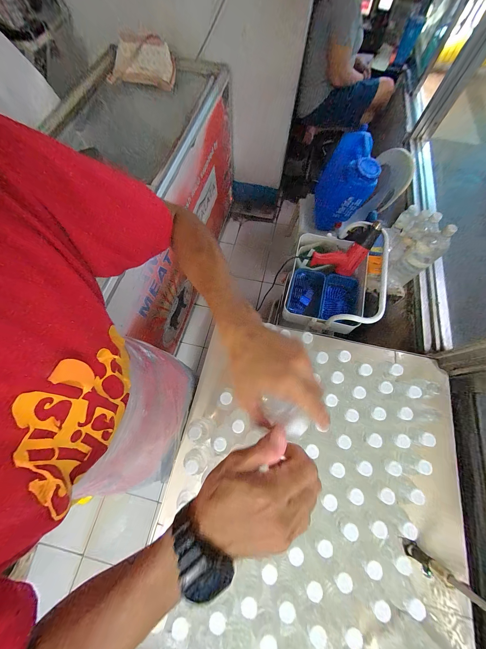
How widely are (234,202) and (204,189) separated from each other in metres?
0.75

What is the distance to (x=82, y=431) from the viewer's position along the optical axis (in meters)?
0.28

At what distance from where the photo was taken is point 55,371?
212mm

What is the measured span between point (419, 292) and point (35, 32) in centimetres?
199.9

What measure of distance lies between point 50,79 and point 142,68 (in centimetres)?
43.3

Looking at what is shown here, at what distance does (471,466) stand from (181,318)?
4.477 ft

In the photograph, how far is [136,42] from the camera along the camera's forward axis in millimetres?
1035

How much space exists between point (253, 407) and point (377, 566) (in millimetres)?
453

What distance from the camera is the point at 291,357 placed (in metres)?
0.23

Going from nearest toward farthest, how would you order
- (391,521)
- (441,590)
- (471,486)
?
(391,521) → (441,590) → (471,486)

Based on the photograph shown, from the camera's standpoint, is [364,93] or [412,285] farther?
[364,93]

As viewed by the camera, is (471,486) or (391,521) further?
(471,486)

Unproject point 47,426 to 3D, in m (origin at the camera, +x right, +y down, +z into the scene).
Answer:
(-0.205, 0.106, 0.228)

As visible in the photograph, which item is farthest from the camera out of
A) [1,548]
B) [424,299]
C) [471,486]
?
[424,299]

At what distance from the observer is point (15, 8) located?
944 millimetres

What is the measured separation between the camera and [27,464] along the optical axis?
8.10 inches

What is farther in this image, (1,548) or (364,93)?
(364,93)

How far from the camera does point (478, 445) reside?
614 mm

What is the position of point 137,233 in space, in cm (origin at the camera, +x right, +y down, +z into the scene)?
(-14.2, -12.3, 29.4)

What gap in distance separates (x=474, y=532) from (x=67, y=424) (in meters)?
0.95

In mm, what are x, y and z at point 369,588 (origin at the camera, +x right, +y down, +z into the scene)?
(237, 493, 406)

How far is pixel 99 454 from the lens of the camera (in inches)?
12.21

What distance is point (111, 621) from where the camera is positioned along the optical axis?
190mm
